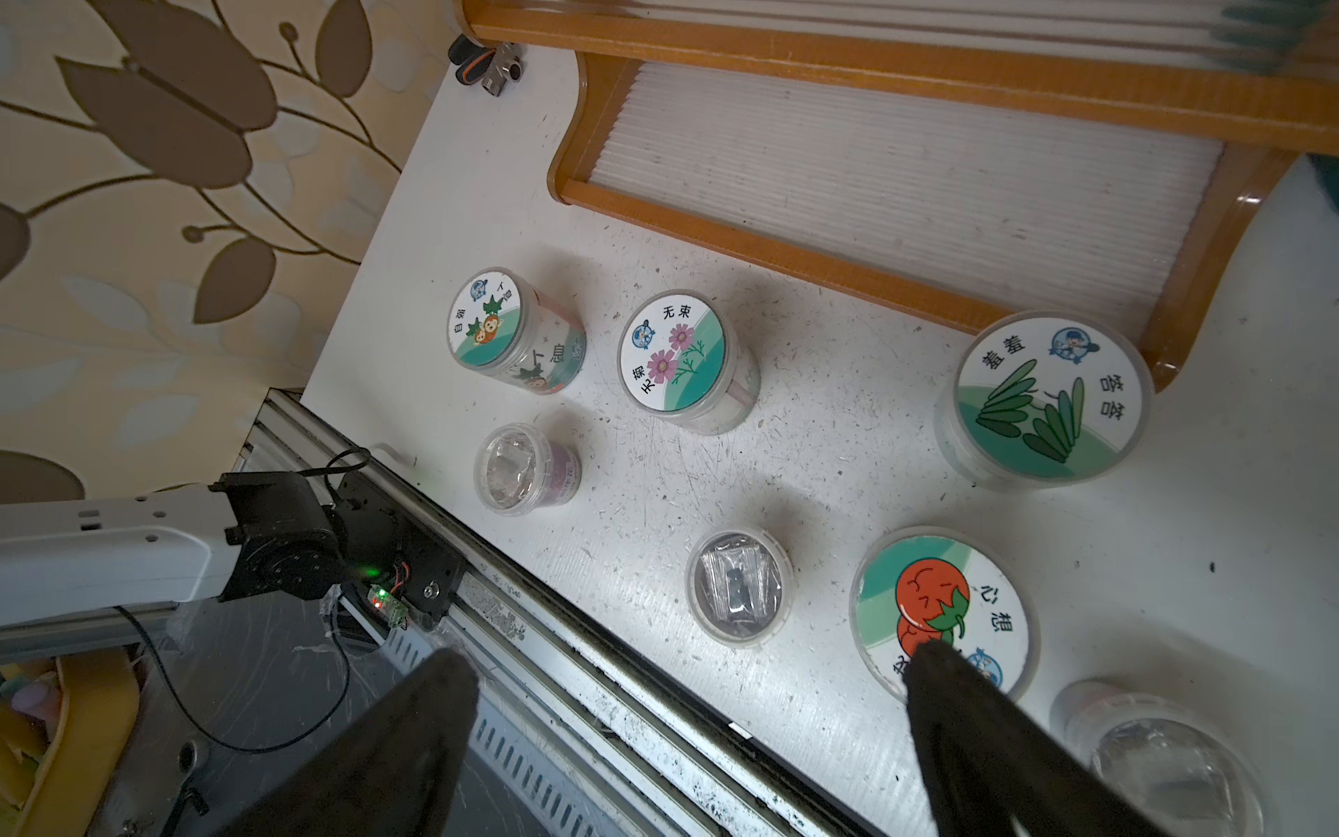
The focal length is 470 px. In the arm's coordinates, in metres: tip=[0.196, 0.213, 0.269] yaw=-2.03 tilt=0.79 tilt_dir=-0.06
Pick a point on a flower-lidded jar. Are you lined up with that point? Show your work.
Flower-lidded jar: pixel (674, 354)
Where the gripper would land if it went straight down: (817, 578)
Offset right in the image ≈ -0.075 m
Offset up in the image ≈ 0.136 m
Image right, in the arm's axes = (cos(yaw), sin(yaw)) = (cos(-2.03), sin(-2.03)) = (-0.443, -0.896)
Image up, in the arm's axes = (-sin(yaw), cos(yaw)) = (0.896, -0.443)
Move = offset right × image right + offset up × image up = -0.075 × (-0.443, -0.896) + 0.136 × (0.896, -0.443) = (0.155, 0.007) m
New position = tip + move = (0.196, 0.213) + (0.155, 0.007) = (0.351, 0.220) m
Distance to move = √(0.155² + 0.007²) = 0.155 m
Lined up (within 0.02 m)? 0.155 ≥ 0.02, so no
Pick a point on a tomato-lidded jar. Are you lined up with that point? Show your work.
Tomato-lidded jar: pixel (942, 609)
Where the gripper would land if it went straight down: (817, 578)
Offset right in the image ≈ 0.067 m
Offset up in the image ≈ -0.005 m
Image right, in the arm's axes = (cos(yaw), sin(yaw)) = (cos(-2.03), sin(-2.03)) = (-0.443, -0.896)
Image up, in the arm's axes = (-sin(yaw), cos(yaw)) = (0.896, -0.443)
Move = offset right × image right + offset up × image up = 0.067 × (-0.443, -0.896) + (-0.005) × (0.896, -0.443) = (-0.034, -0.058) m
New position = tip + move = (0.196, 0.213) + (-0.034, -0.058) = (0.162, 0.155) m
Distance to move = √((-0.034)² + (-0.058)²) = 0.067 m
Lined up (within 0.02 m)? 0.067 ≥ 0.02, so no
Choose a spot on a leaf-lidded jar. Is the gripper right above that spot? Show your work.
Leaf-lidded jar: pixel (1050, 391)
Where the gripper would land if it went straight down: (817, 578)
Offset right in the image ≈ 0.125 m
Offset up in the image ≈ 0.093 m
Image right, in the arm's axes = (cos(yaw), sin(yaw)) = (cos(-2.03), sin(-2.03)) = (-0.443, -0.896)
Image up, in the arm's axes = (-sin(yaw), cos(yaw)) = (0.896, -0.443)
Move = offset right × image right + offset up × image up = 0.125 × (-0.443, -0.896) + 0.093 × (0.896, -0.443) = (0.028, -0.153) m
New position = tip + move = (0.196, 0.213) + (0.028, -0.153) = (0.224, 0.060) m
Distance to move = √(0.028² + (-0.153)²) = 0.156 m
Lined up (within 0.02 m)? 0.156 ≥ 0.02, so no
